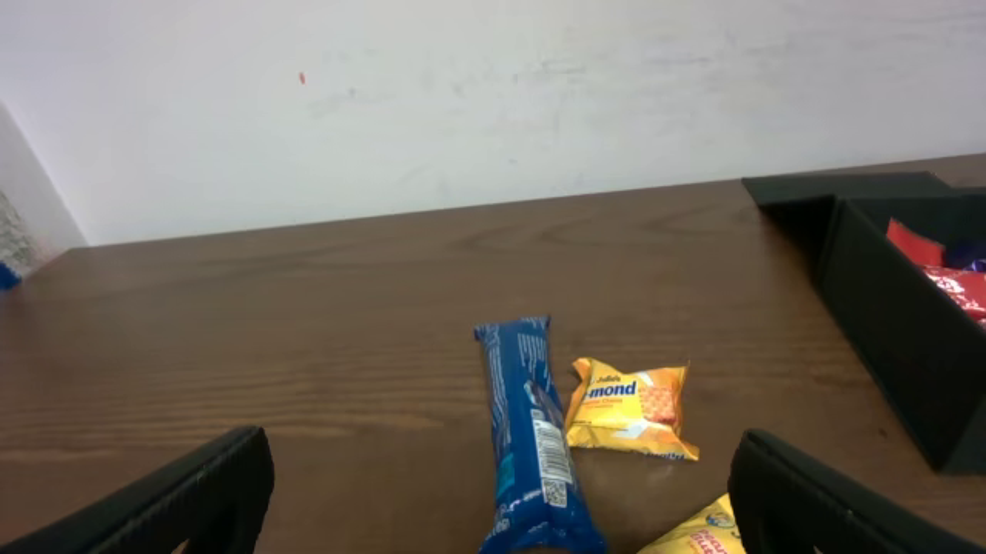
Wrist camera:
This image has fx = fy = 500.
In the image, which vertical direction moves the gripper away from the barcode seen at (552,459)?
Up.
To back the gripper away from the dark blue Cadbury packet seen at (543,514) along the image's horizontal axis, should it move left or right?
Left.
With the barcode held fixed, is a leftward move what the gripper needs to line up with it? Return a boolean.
False
